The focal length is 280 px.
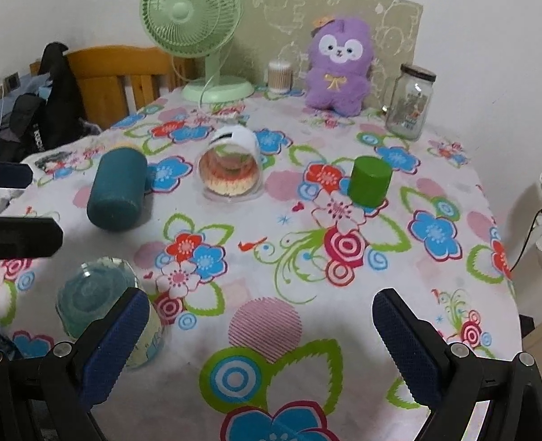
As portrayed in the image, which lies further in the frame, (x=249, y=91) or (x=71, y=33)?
(x=71, y=33)

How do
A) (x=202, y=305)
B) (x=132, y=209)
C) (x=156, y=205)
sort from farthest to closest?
(x=156, y=205) > (x=132, y=209) > (x=202, y=305)

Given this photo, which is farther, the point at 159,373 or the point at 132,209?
the point at 132,209

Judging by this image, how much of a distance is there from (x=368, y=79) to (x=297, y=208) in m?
0.447

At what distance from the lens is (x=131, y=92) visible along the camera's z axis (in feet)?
2.595

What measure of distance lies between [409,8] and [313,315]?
63.1cm

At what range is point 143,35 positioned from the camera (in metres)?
0.635

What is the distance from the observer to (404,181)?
14.87 inches

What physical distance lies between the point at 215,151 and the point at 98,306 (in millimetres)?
220

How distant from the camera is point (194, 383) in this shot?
176 mm

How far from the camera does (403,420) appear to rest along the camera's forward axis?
15.4cm

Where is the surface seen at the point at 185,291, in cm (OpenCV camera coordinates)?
(-7.6, 6.4, 23.4)

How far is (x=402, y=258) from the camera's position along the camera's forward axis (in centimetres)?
27.2

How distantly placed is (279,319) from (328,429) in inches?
4.02

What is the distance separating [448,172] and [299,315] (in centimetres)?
38.4

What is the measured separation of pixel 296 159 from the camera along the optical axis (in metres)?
0.397

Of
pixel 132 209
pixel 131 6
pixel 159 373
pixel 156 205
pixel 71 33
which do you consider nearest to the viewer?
pixel 159 373

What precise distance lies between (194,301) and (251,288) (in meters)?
0.052

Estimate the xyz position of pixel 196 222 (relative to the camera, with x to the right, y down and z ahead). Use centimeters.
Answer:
(-8.2, 0.2, 29.7)

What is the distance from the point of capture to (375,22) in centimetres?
46.5

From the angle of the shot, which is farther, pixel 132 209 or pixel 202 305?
pixel 132 209

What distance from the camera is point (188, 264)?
0.256m

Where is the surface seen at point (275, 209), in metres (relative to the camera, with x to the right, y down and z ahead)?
(0.005, -0.012, 0.317)
